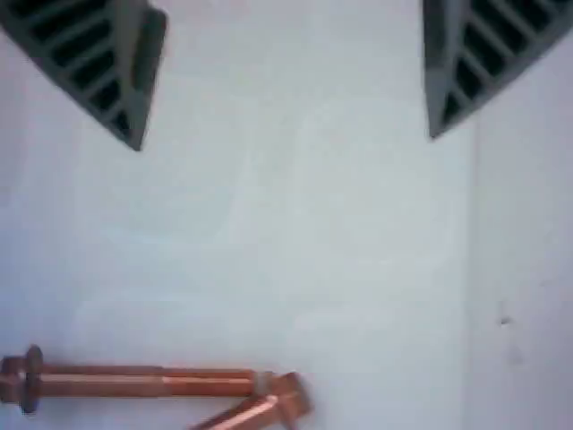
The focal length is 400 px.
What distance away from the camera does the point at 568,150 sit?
8.27 inches

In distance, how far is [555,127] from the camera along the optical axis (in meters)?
0.208

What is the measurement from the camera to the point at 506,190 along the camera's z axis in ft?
0.688
